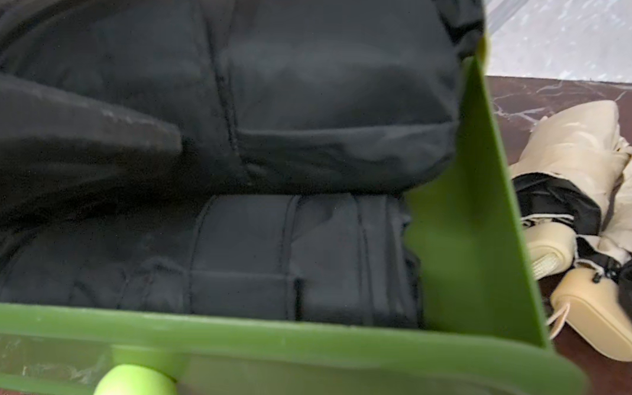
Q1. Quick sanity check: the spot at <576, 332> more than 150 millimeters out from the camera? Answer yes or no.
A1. Yes

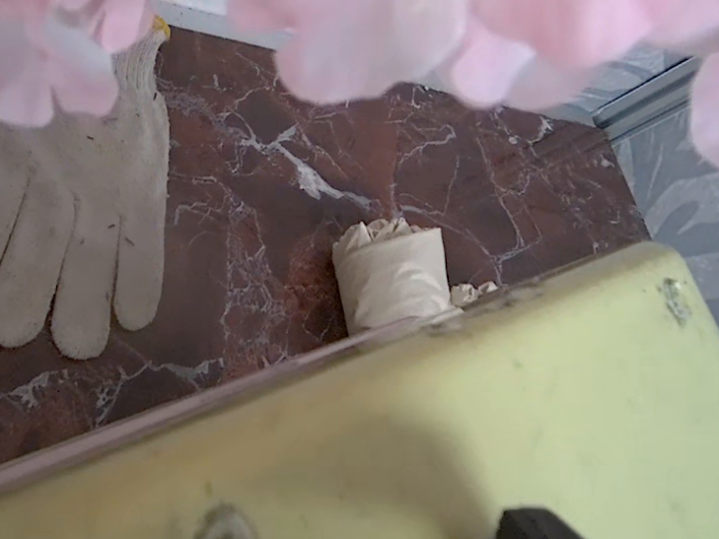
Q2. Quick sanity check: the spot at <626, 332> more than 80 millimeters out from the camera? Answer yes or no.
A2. Yes

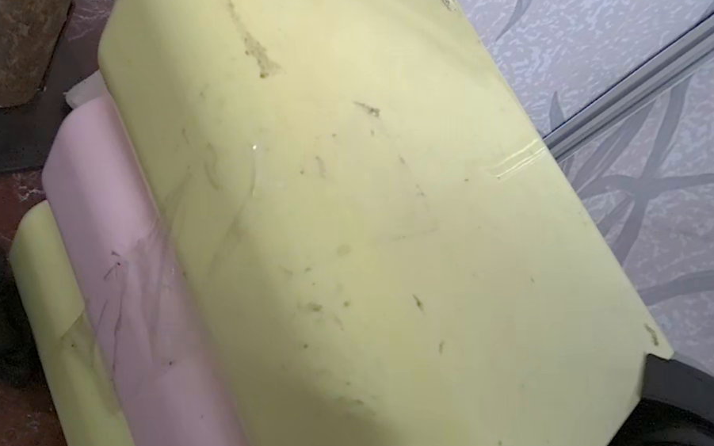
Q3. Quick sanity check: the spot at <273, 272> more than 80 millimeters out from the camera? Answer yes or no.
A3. Yes

